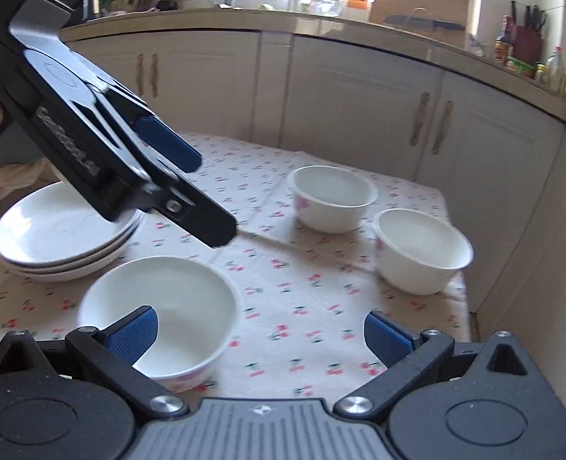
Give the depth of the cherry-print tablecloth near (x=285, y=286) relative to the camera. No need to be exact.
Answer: The depth is 31 centimetres.
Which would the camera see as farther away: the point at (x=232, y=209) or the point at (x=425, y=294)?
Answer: Probably the point at (x=232, y=209).
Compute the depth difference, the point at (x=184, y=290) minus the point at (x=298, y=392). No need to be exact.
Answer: The point at (x=184, y=290) is farther by 4 centimetres.
